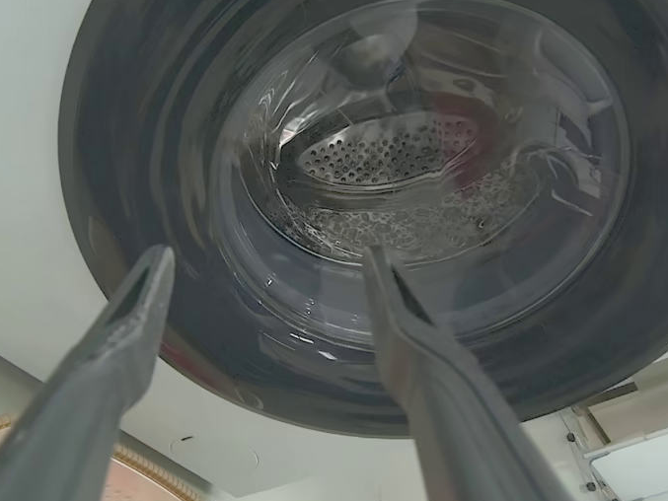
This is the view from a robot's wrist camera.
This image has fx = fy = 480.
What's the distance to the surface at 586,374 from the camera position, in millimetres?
approximately 448 mm
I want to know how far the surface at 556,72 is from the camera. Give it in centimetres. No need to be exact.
approximately 32 cm
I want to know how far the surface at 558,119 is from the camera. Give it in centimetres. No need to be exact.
approximately 35 cm
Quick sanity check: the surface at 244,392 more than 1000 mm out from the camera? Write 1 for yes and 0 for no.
0
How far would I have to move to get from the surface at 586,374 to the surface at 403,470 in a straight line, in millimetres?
approximately 991 mm
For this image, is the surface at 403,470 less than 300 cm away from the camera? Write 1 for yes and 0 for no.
1
